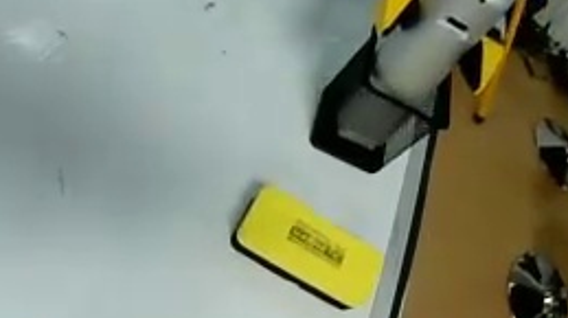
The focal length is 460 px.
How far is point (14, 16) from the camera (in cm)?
31.9
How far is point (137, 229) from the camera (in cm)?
30.2
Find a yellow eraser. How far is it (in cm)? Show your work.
Pixel: (281, 235)
Opposite edges: (246, 211), (374, 291)
Apparent span = sqrt((374 - 246)^2 + (291 - 211)^2) = 151 px
Actual span ≈ 11.5 cm
Distance from the camera = focal length * actual span / apparent span = 460 * 11.5 / 151 = 35.0 cm
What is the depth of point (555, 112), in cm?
223.2
